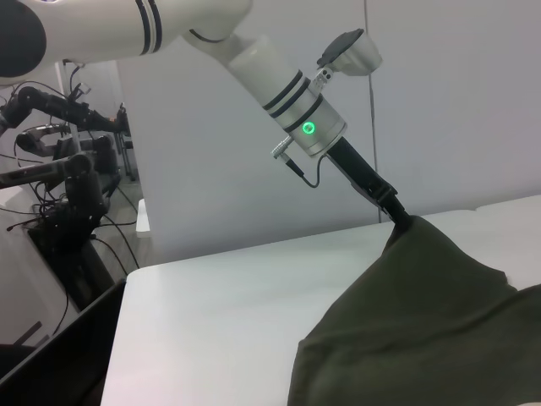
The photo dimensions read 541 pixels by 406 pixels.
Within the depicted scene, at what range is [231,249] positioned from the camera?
885 mm

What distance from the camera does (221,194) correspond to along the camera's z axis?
0.852m

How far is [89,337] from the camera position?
0.706 m

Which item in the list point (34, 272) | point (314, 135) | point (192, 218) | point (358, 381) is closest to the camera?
point (358, 381)

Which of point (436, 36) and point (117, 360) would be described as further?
point (436, 36)

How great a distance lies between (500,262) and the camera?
26.18 inches

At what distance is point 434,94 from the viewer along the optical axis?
34.69 inches

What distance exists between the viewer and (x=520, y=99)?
91.7 cm

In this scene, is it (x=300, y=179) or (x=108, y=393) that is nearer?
(x=108, y=393)

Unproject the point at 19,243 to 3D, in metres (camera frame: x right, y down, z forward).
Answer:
(-0.815, 0.122, 1.651)

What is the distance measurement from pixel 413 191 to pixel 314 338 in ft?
1.465

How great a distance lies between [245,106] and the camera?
0.815 m

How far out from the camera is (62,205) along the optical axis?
5.217 feet

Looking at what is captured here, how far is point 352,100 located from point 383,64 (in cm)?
7.5

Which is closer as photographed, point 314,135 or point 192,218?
point 314,135

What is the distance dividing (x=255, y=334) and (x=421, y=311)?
0.614 ft

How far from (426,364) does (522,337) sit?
0.322 feet

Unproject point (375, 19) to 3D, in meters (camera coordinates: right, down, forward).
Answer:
(0.160, -0.295, 0.819)

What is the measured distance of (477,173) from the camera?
933 millimetres

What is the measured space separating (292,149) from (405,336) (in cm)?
41.3

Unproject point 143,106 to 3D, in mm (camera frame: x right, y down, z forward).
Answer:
(-203, -152, 791)

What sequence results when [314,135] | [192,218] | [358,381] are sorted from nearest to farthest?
[358,381], [314,135], [192,218]

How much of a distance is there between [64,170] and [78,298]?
513 millimetres
